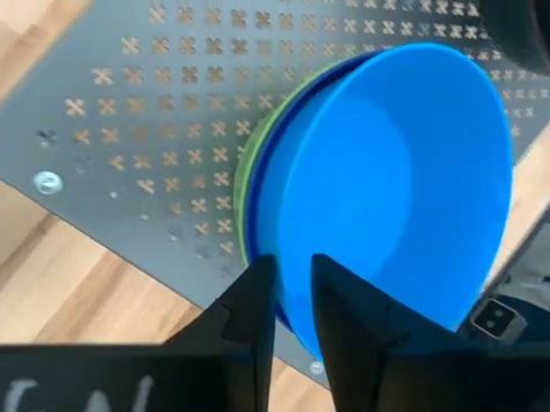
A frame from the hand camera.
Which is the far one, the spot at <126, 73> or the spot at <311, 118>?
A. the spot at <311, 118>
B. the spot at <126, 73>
B.
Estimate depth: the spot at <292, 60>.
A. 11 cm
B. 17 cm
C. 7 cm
B.
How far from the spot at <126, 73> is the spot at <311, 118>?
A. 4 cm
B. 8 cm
B.
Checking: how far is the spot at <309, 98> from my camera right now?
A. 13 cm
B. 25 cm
A.
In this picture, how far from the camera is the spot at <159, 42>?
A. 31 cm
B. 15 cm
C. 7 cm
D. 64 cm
B.
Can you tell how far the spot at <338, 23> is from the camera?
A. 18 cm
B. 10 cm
A.
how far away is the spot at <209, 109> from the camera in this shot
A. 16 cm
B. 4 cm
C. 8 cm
A.
